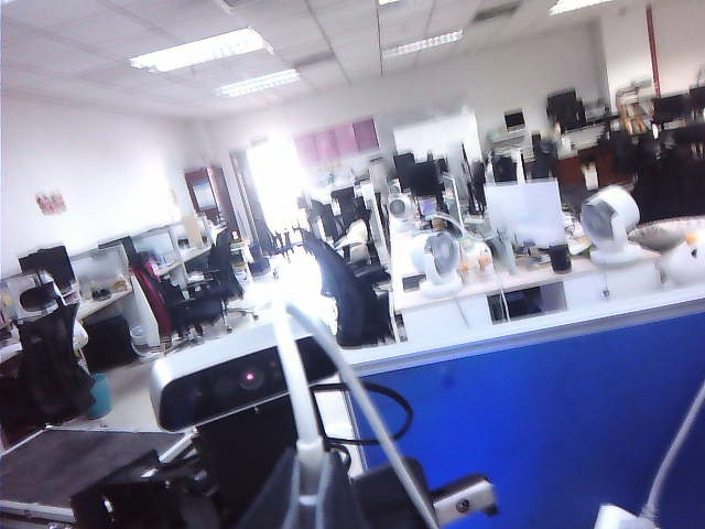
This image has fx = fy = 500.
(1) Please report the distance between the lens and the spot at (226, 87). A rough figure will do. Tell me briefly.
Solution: It's roughly 5.9 m from the lens.
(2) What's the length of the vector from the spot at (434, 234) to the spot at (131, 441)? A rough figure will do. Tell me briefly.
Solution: Best guess: 1.6 m.
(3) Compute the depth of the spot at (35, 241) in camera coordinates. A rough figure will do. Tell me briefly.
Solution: Depth: 4.1 m.
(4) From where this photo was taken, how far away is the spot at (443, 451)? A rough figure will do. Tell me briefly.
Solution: It's about 0.6 m away.
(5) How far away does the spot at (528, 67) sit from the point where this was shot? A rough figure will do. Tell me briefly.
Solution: Its depth is about 6.3 m.
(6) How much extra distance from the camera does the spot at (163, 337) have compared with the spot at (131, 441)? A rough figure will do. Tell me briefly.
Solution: 2.3 m farther.
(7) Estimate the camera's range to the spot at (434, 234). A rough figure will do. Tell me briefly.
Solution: About 2.3 m.
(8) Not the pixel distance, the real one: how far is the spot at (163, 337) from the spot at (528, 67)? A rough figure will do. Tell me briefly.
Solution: That's roughly 5.3 m.
